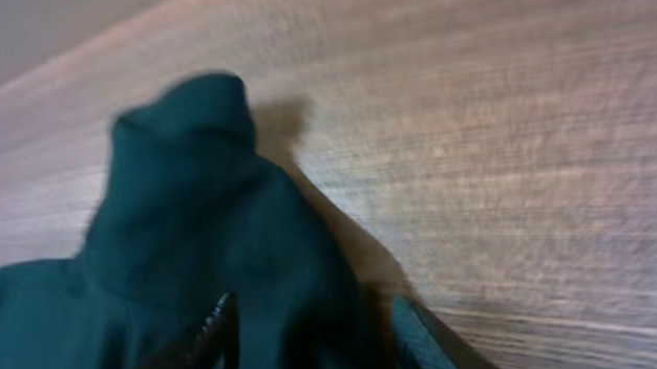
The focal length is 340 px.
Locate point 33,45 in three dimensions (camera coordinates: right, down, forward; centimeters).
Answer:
(-30.3, -14.3, 34.1)

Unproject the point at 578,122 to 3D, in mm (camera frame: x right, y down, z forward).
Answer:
(79, -20, 107)

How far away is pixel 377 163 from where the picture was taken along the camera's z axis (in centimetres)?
13.5

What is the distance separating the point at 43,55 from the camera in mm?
336

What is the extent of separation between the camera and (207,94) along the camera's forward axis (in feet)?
0.472

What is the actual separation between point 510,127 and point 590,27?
0.136 feet

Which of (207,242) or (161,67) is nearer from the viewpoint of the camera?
(207,242)

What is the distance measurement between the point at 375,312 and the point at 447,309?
0.081ft

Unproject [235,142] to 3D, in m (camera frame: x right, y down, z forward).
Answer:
(-0.039, -0.018, 0.144)

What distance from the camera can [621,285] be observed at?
92 millimetres

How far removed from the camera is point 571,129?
0.353 feet

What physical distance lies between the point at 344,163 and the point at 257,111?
2.42 inches

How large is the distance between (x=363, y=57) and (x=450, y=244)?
91 mm

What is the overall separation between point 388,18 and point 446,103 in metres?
0.053

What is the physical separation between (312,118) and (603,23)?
0.110 m

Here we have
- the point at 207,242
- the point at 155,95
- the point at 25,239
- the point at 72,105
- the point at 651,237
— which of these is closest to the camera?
the point at 651,237

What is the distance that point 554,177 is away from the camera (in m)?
0.106

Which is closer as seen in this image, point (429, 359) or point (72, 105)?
point (429, 359)

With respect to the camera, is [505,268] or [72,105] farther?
[72,105]

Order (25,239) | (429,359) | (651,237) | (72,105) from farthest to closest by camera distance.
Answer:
(72,105), (25,239), (651,237), (429,359)

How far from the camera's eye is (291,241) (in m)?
0.126

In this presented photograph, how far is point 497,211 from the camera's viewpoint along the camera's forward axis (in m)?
0.111

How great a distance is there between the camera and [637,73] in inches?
4.09
